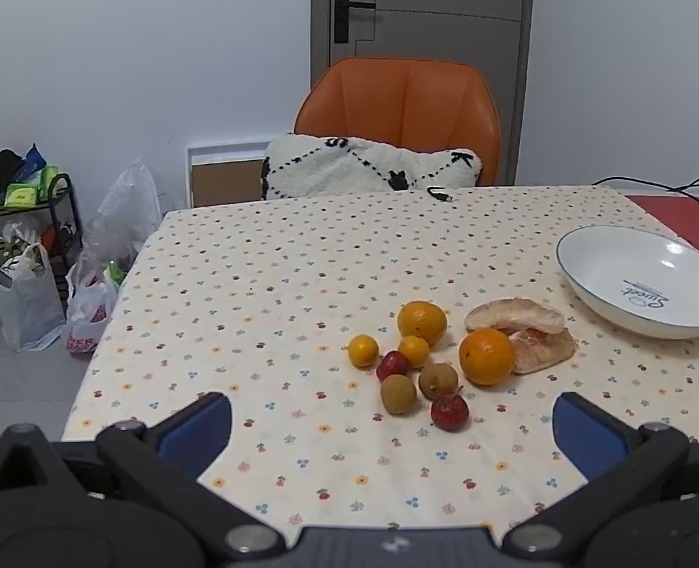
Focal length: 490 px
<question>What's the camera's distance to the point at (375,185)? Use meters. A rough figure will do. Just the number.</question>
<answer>1.00</answer>
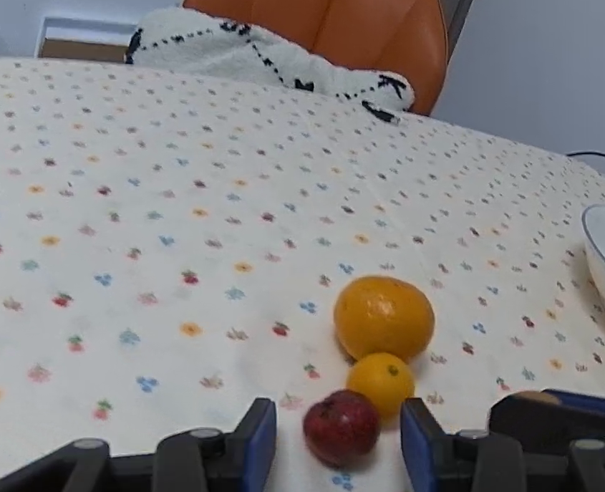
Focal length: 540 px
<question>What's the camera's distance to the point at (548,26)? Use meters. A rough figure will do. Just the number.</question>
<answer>1.31</answer>
